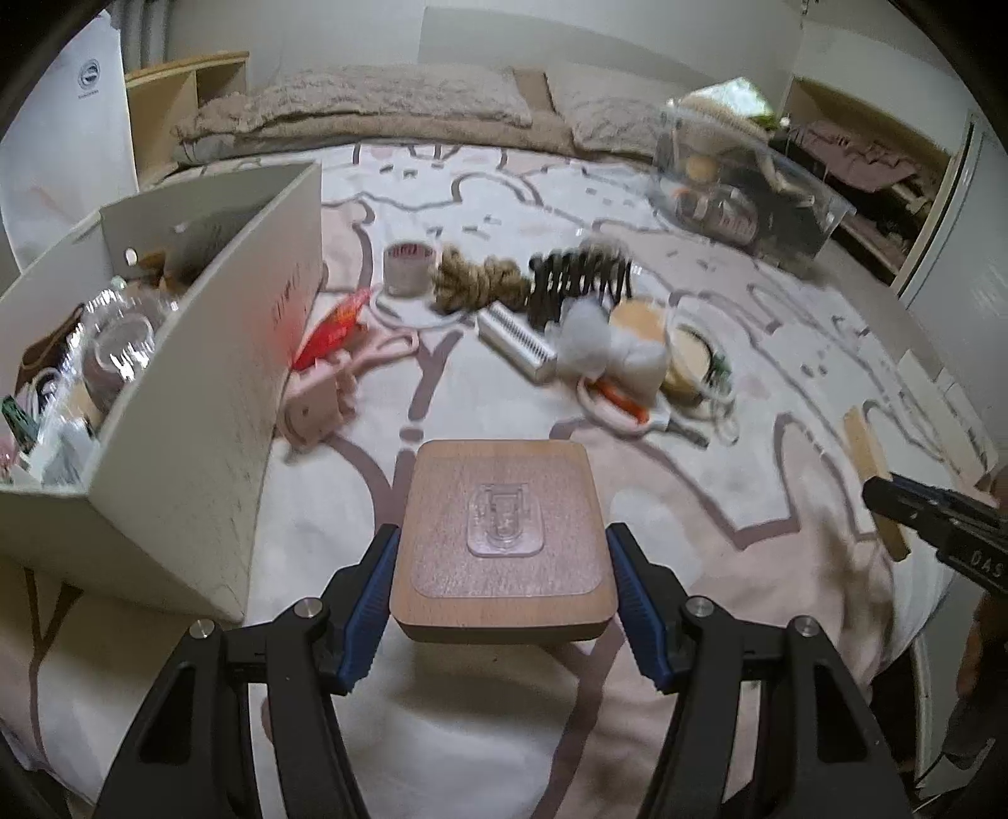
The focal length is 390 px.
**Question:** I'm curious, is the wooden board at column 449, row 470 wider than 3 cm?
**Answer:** Yes.

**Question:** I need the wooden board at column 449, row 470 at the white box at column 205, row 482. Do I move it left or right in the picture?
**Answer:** Left.

